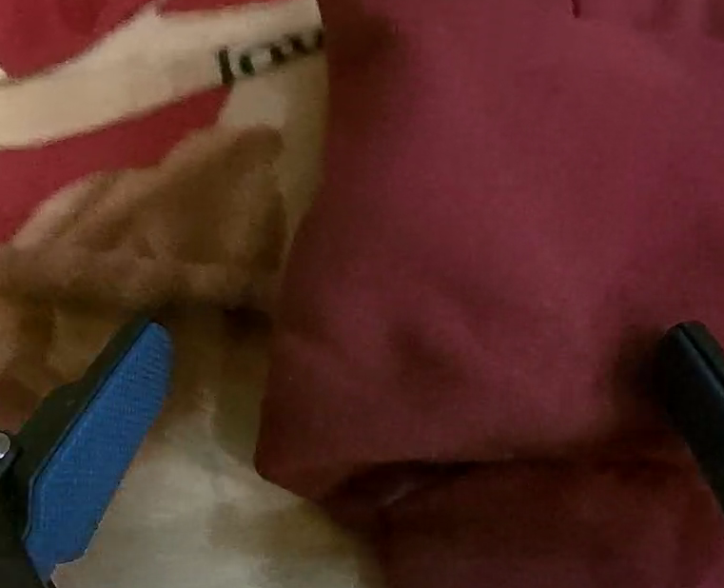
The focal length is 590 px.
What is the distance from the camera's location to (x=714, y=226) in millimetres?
110

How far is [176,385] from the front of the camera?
126 millimetres

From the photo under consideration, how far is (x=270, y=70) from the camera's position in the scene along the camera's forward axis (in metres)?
0.175

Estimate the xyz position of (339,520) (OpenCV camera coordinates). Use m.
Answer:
(-0.005, 0.046, 0.112)

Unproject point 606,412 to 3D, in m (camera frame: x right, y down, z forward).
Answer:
(0.044, 0.024, 0.102)

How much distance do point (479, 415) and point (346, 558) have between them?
4.3cm

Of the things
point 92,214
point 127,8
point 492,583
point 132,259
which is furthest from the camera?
point 127,8

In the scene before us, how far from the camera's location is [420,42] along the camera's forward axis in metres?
0.119

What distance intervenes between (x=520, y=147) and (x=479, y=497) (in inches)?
2.69

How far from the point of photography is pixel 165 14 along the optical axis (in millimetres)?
201

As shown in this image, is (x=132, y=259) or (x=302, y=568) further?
(x=132, y=259)

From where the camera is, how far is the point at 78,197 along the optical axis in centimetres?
16.6

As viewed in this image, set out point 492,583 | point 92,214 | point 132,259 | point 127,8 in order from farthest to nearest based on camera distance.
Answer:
point 127,8 → point 92,214 → point 132,259 → point 492,583

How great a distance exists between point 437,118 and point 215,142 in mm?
79

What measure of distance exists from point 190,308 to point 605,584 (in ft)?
0.345

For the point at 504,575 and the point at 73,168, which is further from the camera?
the point at 73,168

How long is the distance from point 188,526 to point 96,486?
31 mm

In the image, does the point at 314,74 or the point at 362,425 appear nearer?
the point at 362,425

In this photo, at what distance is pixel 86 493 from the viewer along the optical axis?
0.271ft

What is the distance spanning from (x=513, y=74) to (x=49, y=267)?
127 mm

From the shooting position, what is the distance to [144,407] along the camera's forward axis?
4.15 inches

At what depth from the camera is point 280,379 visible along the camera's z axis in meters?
0.102

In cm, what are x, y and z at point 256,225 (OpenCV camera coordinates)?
(-2.6, -1.6, 14.1)
